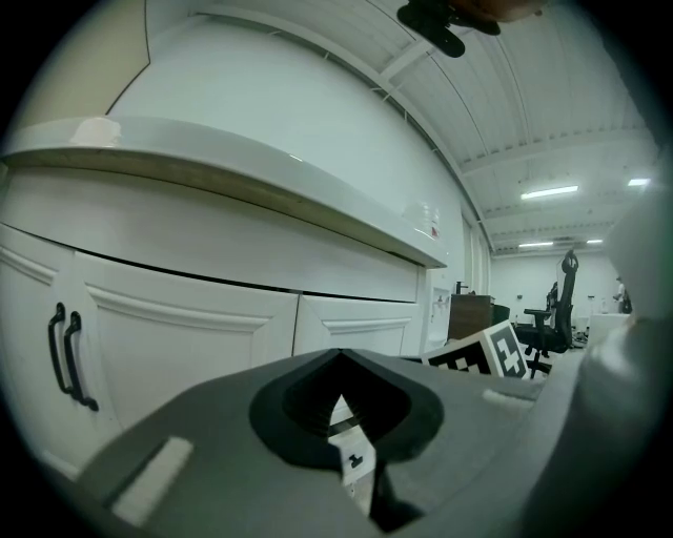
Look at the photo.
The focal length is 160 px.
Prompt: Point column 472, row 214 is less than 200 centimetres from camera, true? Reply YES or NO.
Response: NO

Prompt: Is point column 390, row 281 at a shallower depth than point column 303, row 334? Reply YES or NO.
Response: NO

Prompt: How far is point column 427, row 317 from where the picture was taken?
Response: About 74.3 centimetres from the camera.

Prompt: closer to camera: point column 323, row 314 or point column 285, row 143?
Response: I'd say point column 323, row 314.

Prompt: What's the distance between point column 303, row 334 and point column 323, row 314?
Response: About 3.7 centimetres.

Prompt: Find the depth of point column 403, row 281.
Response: The depth is 32.8 centimetres.

